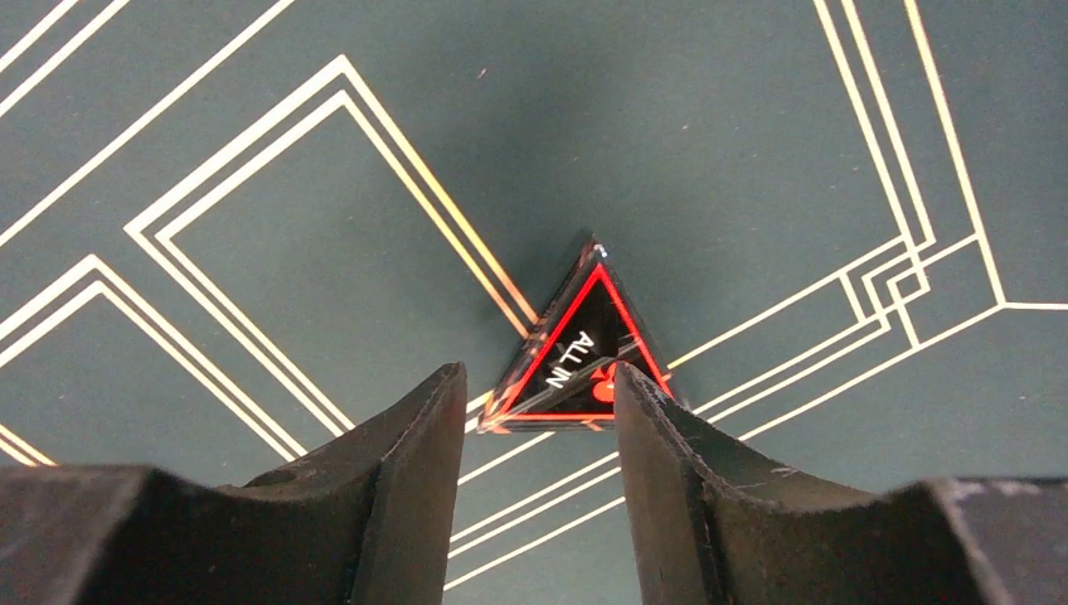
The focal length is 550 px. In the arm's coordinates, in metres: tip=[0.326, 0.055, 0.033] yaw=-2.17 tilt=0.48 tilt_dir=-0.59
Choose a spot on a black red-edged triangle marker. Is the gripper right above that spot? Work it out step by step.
Black red-edged triangle marker: at (554, 396)
Spot straight below the gripper: (537, 377)
Offset right in the image ≈ 0.005 m
Offset up in the image ≈ -0.007 m
Image right, in the arm's axes = (cos(yaw), sin(yaw)) = (cos(-2.17), sin(-2.17)) = (-0.564, -0.826)
Image up, in the arm's axes = (-sin(yaw), cos(yaw)) = (0.826, -0.564)
Move = offset right × image right + offset up × image up = 0.005 × (-0.564, -0.826) + (-0.007) × (0.826, -0.564) = (-0.009, 0.000) m
Goal = tip + move = (0.326, 0.055) + (-0.009, 0.000) = (0.317, 0.055) m
Distance to move = √((-0.009)² + 0.000²) = 0.009 m
Lined up (within 0.02 m)? 0.009 < 0.02, so yes
